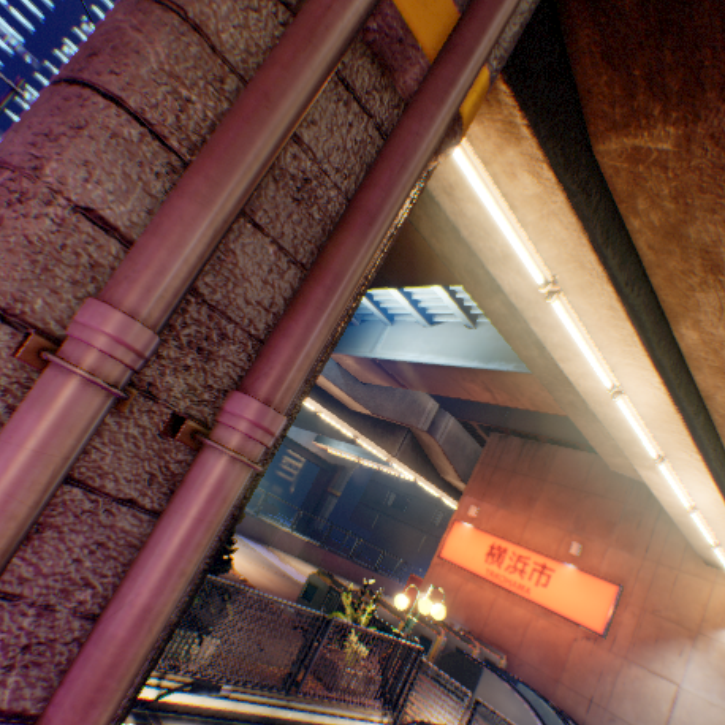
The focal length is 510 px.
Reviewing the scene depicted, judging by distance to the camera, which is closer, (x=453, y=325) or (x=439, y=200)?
(x=439, y=200)

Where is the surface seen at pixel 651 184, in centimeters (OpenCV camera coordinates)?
(288, -175, 511)

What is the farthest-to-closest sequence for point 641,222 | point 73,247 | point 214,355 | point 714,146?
1. point 641,222
2. point 714,146
3. point 214,355
4. point 73,247

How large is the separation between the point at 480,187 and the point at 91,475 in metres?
4.61

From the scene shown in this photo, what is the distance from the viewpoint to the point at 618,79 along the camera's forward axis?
15.1 ft

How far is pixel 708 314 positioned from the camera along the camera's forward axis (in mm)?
6224

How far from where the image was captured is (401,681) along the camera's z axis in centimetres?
862

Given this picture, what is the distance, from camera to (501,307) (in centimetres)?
849

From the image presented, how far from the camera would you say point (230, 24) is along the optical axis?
204cm

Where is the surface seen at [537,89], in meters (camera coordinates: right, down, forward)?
(1.52, -2.33, 4.54)

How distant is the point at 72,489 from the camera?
1.77m

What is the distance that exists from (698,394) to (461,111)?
727cm

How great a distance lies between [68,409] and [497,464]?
20350 millimetres

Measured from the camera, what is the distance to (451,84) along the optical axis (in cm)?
228

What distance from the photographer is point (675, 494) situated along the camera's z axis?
33.6 ft

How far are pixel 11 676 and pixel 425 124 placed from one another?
2.57 m

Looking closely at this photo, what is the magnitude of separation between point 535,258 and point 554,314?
1.15 meters

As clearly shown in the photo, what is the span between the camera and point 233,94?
81.1 inches

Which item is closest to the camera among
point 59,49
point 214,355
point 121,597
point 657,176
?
point 121,597

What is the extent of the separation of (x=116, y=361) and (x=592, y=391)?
7967 mm

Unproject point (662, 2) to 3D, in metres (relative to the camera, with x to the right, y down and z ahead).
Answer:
(2.31, -2.74, 4.07)

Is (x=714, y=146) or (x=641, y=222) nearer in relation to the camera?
(x=714, y=146)

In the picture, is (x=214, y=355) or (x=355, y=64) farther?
(x=355, y=64)
